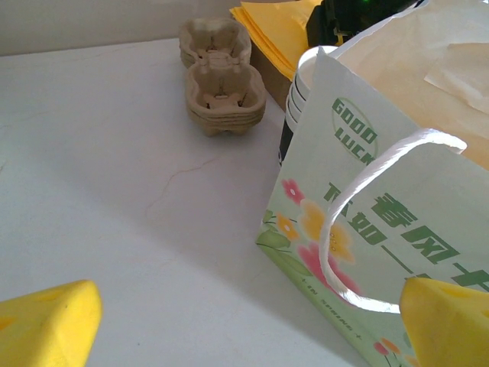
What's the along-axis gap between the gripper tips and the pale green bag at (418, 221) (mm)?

54

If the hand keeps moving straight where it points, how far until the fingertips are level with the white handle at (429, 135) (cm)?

2.1

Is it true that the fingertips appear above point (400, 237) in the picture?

no

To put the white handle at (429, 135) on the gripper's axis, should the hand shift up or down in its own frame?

up

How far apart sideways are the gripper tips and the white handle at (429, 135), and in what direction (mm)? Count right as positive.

56

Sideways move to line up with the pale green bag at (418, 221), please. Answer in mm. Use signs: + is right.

82

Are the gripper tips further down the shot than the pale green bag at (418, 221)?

yes

